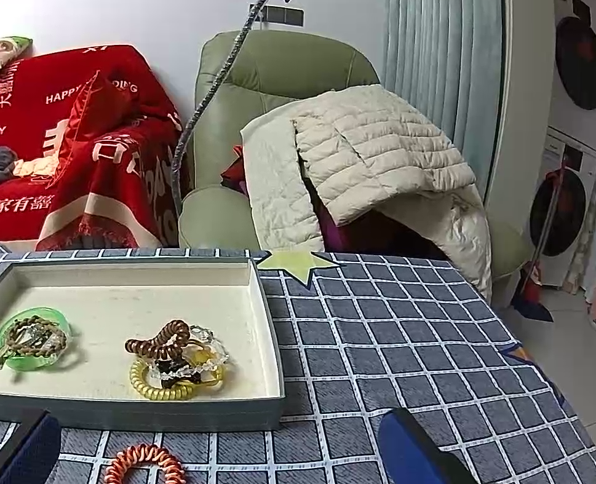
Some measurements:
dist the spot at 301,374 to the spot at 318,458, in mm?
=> 85
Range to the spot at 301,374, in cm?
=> 30.5
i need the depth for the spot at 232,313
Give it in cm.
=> 37.2
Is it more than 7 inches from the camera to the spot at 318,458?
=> yes
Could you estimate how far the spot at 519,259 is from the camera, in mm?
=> 946
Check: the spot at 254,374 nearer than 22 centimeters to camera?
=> no
